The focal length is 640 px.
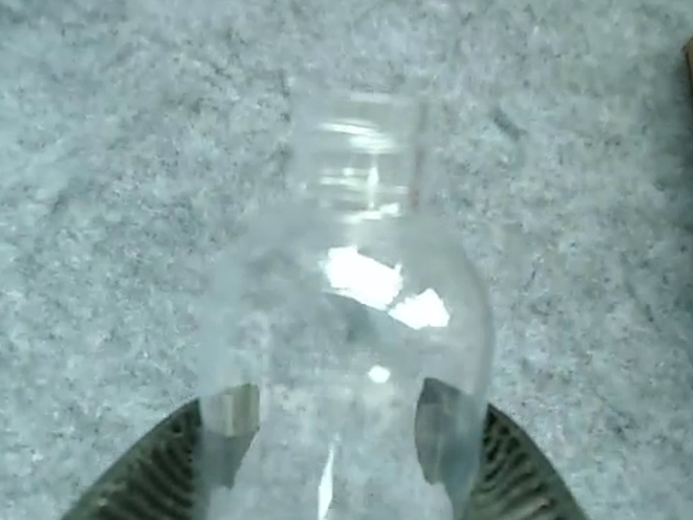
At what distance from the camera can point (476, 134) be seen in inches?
7.38

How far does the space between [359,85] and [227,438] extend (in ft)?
0.371

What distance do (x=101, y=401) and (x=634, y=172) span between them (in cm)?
16.2

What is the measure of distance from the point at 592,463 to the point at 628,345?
35mm

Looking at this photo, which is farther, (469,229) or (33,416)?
(469,229)

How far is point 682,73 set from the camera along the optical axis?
199 mm

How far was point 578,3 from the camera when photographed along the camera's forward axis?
0.200m

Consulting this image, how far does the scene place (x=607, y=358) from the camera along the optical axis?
181 millimetres

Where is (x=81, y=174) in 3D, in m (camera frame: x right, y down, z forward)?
(-0.070, -0.023, 0.171)

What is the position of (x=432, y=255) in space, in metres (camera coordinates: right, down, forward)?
(0.023, -0.001, 0.170)

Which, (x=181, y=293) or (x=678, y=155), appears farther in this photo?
(x=678, y=155)

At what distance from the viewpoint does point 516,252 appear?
182 mm

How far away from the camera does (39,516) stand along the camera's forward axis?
155mm

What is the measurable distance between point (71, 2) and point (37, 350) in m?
0.096

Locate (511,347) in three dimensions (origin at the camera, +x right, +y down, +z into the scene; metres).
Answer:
(0.046, 0.024, 0.178)

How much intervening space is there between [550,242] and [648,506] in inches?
3.06

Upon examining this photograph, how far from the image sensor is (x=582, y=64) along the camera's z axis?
19.6cm

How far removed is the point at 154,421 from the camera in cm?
16.3

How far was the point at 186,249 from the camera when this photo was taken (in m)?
0.171

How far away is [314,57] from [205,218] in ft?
0.184
